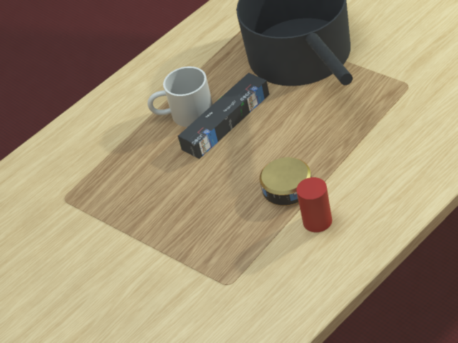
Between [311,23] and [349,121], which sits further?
[311,23]

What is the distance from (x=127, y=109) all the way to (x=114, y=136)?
0.070 metres

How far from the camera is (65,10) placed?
3.507m

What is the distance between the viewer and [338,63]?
1.869 metres

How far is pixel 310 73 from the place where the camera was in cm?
204.0

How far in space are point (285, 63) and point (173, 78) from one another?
0.202 metres

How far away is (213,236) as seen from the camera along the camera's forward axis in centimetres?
183.8

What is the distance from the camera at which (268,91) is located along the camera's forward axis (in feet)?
6.718

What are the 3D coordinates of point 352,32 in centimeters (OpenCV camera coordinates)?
(23.3, -26.3, 213.9)

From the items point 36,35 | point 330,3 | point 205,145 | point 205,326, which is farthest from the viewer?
point 36,35

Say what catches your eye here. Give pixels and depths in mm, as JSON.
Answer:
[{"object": "box", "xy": [223, 115], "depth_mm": 1983}, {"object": "pot", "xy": [297, 51], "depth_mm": 1998}]

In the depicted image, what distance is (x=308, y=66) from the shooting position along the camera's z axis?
2.027 m

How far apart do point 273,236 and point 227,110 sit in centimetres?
28.4

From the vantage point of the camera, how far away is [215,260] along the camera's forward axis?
1.802 meters

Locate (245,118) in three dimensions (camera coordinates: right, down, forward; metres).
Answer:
(0.029, -0.095, 2.023)

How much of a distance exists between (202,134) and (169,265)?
263 millimetres

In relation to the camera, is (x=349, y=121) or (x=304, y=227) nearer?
(x=304, y=227)

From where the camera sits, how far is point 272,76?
6.760ft
